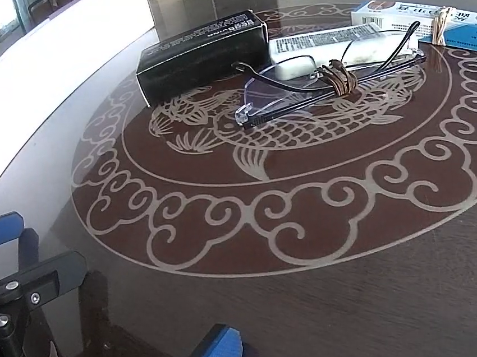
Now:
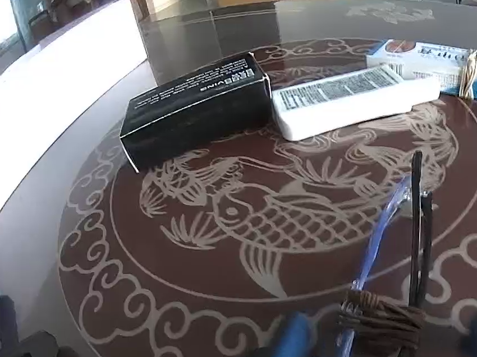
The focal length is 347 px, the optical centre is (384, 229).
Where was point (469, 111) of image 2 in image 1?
[441, 56]
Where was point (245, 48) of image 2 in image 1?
[245, 8]
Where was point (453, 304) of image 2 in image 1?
[409, 183]
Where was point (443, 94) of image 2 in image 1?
[419, 43]
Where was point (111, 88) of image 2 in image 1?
[120, 52]
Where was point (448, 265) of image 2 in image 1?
[407, 156]
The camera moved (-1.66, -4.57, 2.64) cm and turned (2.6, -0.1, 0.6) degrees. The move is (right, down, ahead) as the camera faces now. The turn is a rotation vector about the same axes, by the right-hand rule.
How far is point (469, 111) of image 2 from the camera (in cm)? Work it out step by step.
In image 1: (441, 56)
Lens distortion: too large to triangulate
Depth by eye ≈ 23.2 cm
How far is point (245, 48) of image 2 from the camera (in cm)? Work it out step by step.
In image 1: (245, 8)
Lens distortion: too large to triangulate
Depth by eye ≈ 32.8 cm
